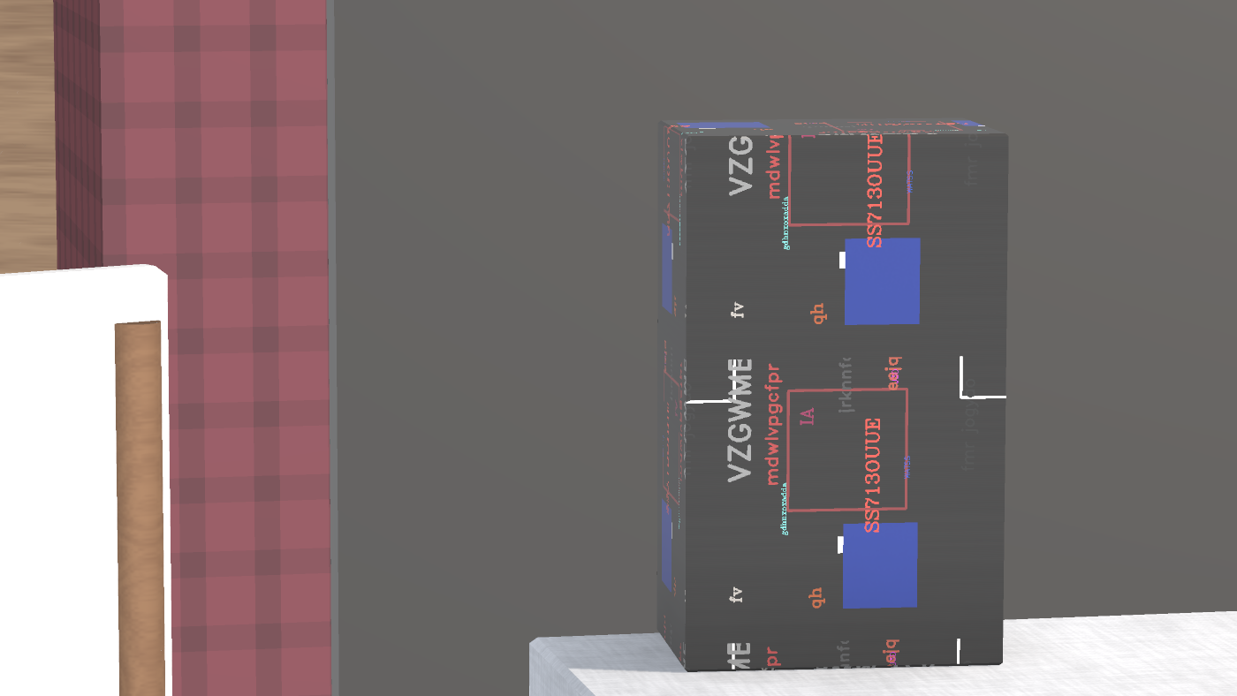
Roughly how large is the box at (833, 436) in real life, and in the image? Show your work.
True size: about 15.8 cm
Edge pixels: (833, 119), (833, 668)
Size in the image = 668 - 119 = 549 px
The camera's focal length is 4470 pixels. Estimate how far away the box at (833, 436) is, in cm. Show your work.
Depth = focal length * true size / size in the image = 4470 * 15.8 / 549 = 128.6 cm
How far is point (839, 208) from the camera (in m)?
1.26
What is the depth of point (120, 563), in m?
2.49
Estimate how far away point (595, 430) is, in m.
1.67
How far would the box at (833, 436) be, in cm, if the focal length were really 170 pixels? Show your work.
Depth = focal length * true size / size in the image = 170 * 15.8 / 549 = 4.9 cm
